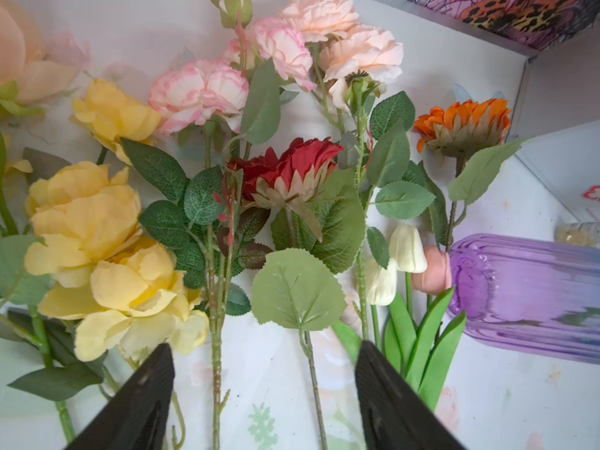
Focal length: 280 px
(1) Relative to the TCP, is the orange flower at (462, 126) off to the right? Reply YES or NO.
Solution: YES
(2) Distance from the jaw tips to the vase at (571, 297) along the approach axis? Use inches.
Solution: 3.9 inches
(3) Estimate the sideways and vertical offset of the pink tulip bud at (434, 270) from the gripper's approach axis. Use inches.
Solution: right: 6.2 inches / down: 3.5 inches
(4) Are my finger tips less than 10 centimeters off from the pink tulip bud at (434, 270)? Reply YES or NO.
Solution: NO
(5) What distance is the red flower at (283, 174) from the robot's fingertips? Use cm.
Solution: 11.4 centimeters
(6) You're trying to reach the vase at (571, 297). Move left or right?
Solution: right
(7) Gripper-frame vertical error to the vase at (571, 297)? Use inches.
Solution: down: 2.9 inches
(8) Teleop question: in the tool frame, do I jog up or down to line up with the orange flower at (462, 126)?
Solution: up
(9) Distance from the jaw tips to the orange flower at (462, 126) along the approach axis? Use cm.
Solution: 21.1 centimeters
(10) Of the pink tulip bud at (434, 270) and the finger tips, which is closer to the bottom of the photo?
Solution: the finger tips
